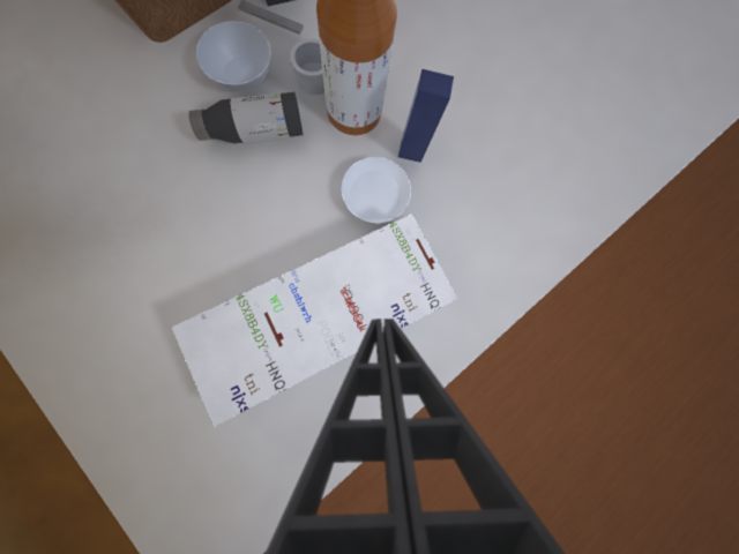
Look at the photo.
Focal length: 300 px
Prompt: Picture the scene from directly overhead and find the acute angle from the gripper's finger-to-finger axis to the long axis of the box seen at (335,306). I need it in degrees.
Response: roughly 26°

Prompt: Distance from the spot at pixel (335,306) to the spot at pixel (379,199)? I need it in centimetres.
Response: roughly 14.1 cm

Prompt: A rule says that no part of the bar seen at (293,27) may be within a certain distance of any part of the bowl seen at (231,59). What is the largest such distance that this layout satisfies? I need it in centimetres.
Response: roughly 4.8 cm

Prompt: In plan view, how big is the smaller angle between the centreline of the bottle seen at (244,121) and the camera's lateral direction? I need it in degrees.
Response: roughly 10°

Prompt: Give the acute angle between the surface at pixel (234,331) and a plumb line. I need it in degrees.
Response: roughly 90°

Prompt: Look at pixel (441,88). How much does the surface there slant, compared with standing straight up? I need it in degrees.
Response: roughly 89°

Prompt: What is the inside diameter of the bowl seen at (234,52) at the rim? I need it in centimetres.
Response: roughly 7.8 cm

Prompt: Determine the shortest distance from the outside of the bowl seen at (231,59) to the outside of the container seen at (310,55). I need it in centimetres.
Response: roughly 2.0 cm

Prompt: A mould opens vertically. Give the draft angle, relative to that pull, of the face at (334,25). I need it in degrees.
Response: roughly 31°

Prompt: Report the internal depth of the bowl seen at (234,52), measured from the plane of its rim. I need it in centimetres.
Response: roughly 2.7 cm

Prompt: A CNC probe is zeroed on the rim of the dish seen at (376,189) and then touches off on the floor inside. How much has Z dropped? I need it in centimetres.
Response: roughly 1.3 cm

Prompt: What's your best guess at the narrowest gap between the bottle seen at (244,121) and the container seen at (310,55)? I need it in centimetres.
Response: roughly 2.5 cm

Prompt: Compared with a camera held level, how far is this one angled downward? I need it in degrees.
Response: roughly 80°

